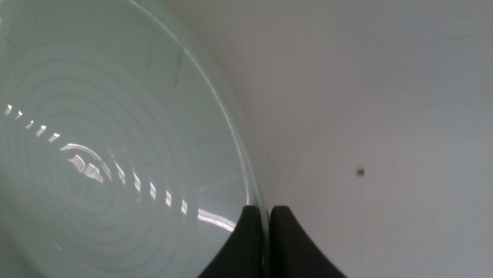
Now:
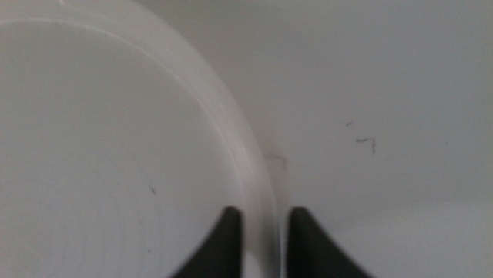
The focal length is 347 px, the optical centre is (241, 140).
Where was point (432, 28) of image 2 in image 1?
out of view
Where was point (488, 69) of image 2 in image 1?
out of view
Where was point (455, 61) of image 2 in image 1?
out of view
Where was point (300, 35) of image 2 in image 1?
out of view
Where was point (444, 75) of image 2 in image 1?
out of view
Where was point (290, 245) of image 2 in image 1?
on the gripper
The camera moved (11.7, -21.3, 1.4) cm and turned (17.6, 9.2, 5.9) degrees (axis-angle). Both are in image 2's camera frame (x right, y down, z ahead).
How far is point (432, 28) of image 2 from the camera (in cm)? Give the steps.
In image 1: out of view, so can't triangulate
Estimated depth ≈ 12.8 cm
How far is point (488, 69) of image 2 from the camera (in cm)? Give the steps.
In image 1: out of view, so can't triangulate
Estimated depth ≈ 12.6 cm
